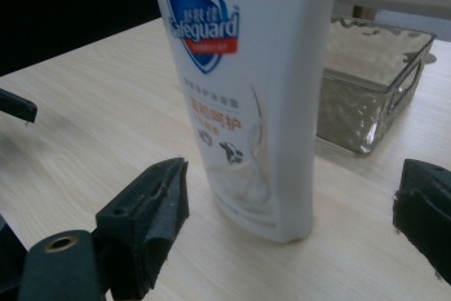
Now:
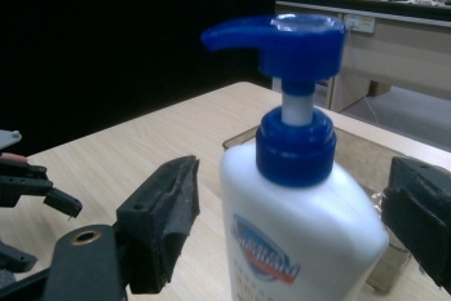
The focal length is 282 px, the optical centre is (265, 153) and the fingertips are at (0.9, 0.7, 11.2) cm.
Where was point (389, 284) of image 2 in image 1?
[369, 148]
